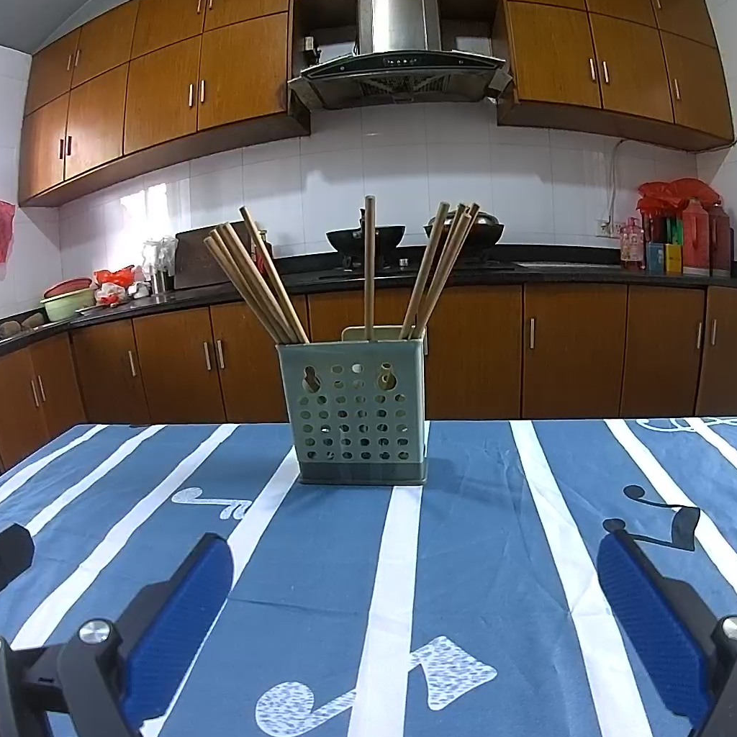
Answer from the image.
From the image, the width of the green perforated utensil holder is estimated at 128 mm.
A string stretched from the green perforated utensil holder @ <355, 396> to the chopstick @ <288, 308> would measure 99 mm.
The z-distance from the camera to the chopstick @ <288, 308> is 358 mm.
